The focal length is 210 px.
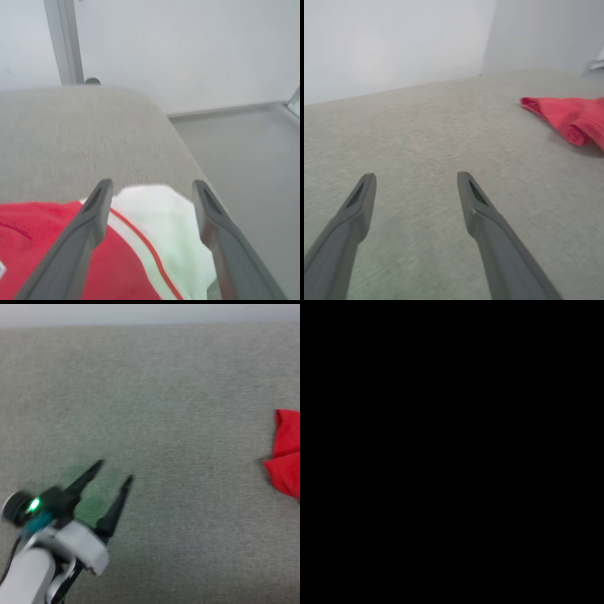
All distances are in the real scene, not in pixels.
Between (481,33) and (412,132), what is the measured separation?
478mm

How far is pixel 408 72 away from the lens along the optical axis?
0.505m

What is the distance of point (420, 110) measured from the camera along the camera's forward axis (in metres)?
0.308

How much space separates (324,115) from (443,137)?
0.572 feet

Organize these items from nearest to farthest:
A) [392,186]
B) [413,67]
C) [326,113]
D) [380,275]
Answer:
[380,275] < [392,186] < [326,113] < [413,67]

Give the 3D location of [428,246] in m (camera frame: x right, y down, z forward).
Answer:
(-0.019, 0.074, 0.156)

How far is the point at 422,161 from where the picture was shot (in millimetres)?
222

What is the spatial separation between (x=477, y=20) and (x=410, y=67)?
0.773ft

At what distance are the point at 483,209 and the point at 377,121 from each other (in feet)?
0.754

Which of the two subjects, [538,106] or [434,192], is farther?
[538,106]

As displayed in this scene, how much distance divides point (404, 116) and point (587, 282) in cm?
25.6

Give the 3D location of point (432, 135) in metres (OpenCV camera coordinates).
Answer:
(-0.027, -0.018, 0.260)

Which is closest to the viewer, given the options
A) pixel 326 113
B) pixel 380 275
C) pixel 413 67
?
pixel 380 275

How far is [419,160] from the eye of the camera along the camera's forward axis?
222 millimetres

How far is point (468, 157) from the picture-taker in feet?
0.790

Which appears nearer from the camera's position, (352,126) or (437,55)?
(352,126)

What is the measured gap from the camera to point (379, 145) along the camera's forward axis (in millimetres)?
231

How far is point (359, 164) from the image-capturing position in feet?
0.660

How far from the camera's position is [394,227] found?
161 millimetres

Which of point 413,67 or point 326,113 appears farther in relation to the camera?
point 413,67

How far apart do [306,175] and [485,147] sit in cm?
20.1

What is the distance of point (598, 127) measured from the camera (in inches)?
9.91

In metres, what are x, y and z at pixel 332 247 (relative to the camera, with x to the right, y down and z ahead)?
(-0.038, 0.031, 0.060)
